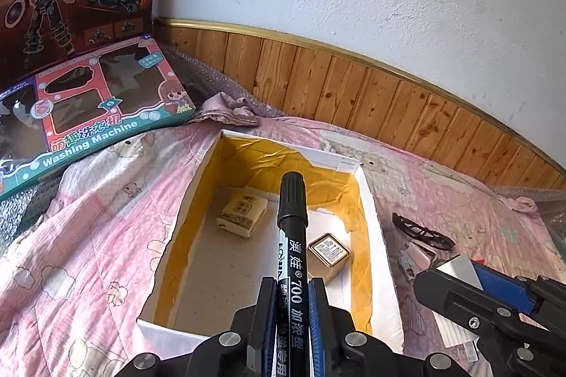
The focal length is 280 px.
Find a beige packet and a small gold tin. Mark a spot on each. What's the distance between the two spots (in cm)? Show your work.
Beige packet: at (242, 210), depth ≈ 42.1 cm
Small gold tin: at (327, 253), depth ≈ 36.7 cm
Offset across the image ≈ 13.7 cm
Depth offset = 42.1 − 36.7 = 5.4 cm
Distance = √(offset across the image² + depth offset²) = √(13.7² + 5.4²) = 14.7 cm
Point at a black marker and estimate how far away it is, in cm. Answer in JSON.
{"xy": [291, 241], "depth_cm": 13.4}
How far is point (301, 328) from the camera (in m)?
0.11
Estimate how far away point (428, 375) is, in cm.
6.1
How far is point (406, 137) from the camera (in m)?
0.72
